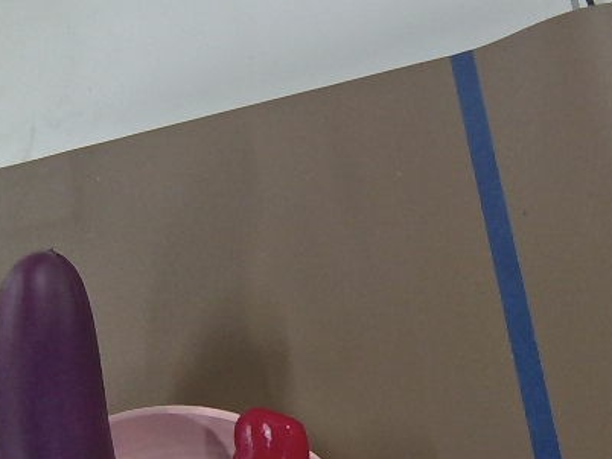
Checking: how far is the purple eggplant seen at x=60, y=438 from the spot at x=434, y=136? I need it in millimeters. 191 millimeters
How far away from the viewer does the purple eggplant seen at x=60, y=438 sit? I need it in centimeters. 25.3 centimeters
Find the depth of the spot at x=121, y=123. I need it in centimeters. 47.1 centimeters
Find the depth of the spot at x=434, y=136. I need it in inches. 12.1 inches
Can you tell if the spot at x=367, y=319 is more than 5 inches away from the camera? yes
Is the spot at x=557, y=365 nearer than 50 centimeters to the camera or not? yes
